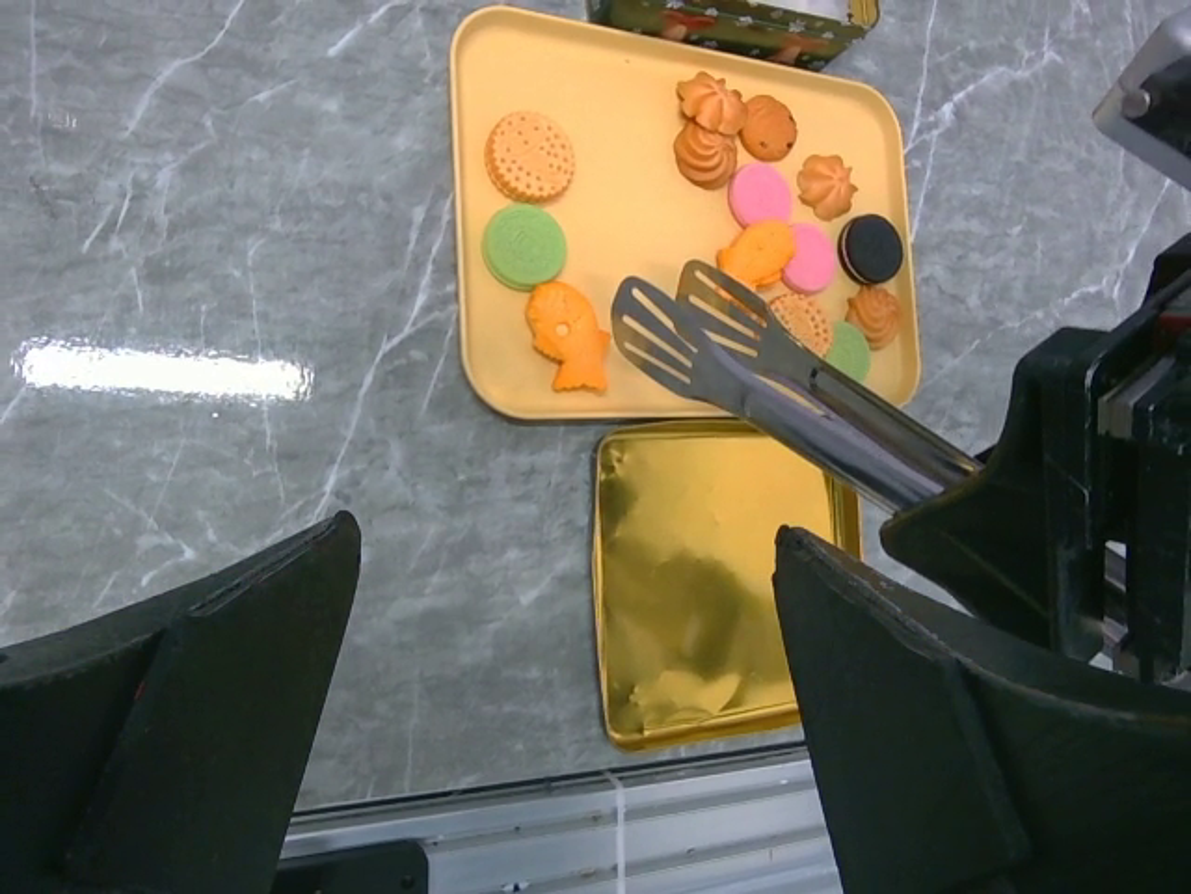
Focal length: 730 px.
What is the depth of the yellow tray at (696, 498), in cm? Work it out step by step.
Actual size ≈ 18.0 cm
Edges: (718, 421), (737, 733)
Size in the image = √((737 - 718)² + (733 - 421)²) = 313 px
Distance = focal length · actual size / size in the image = 730 · 18.0 / 313 = 42.0 cm
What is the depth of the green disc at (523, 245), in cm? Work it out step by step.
Actual size ≈ 4.5 cm
Edges: (523, 205), (523, 289)
Size in the image = 289 - 205 = 84 px
Distance = focal length · actual size / size in the image = 730 · 4.5 / 84 = 39.1 cm
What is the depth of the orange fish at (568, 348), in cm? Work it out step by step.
Actual size ≈ 5.4 cm
Edges: (568, 285), (568, 390)
Size in the image = 390 - 285 = 105 px
Distance = focal length · actual size / size in the image = 730 · 5.4 / 105 = 37.5 cm
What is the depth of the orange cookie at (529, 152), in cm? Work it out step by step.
Actual size ≈ 4.9 cm
Edges: (529, 112), (529, 202)
Size in the image = 202 - 112 = 90 px
Distance = focal length · actual size / size in the image = 730 · 4.9 / 90 = 39.7 cm
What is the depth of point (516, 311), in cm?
38.6
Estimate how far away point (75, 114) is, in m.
0.316
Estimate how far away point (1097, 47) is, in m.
0.604
